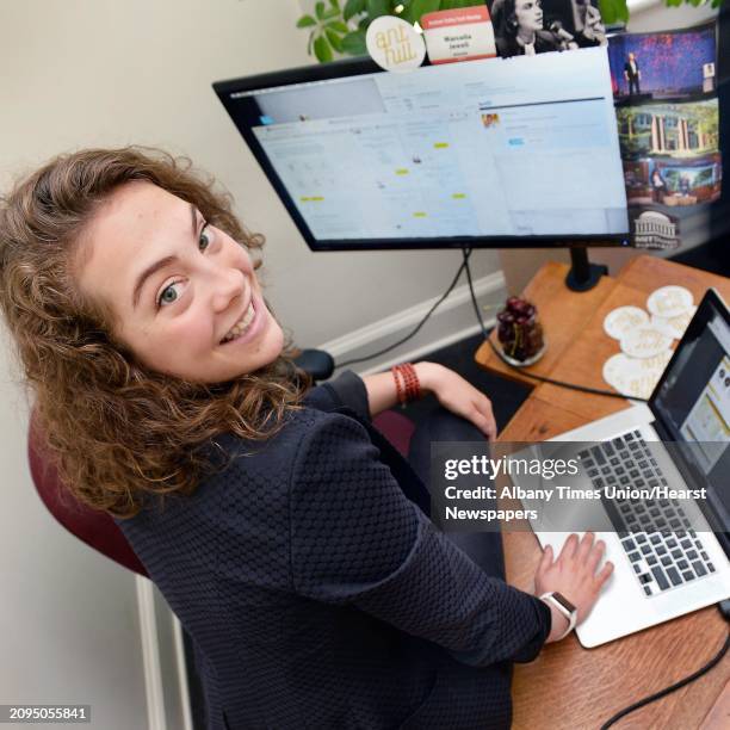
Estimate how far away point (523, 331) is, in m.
1.083
